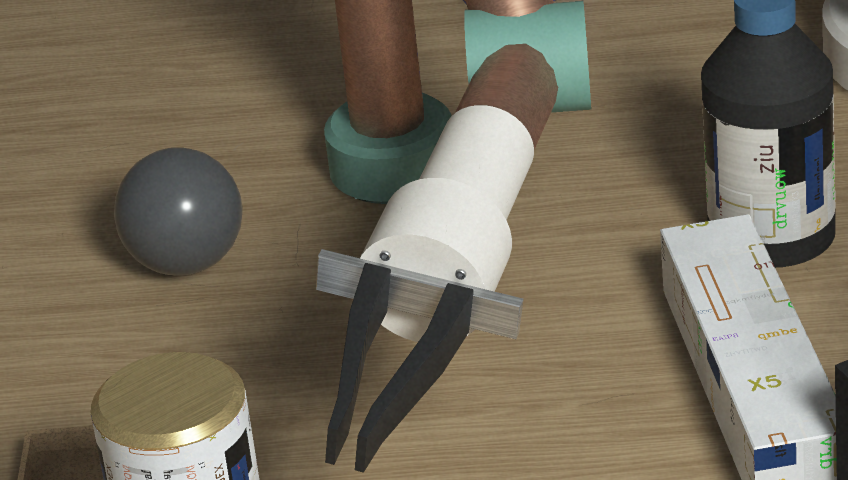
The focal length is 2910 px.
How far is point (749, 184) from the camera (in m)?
1.458
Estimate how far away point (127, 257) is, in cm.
154.6
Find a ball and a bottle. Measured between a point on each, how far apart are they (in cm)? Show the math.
Ball: at (178, 211), depth ≈ 148.4 cm
Bottle: at (771, 132), depth ≈ 143.8 cm
Offset across the image ≈ 29.9 cm
Depth offset = 148.4 - 143.8 = 4.6 cm
Total distance = √(offset across the image² + depth offset²) = √(29.9² + 4.6²) = 30.3 cm
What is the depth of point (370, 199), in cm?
156.2
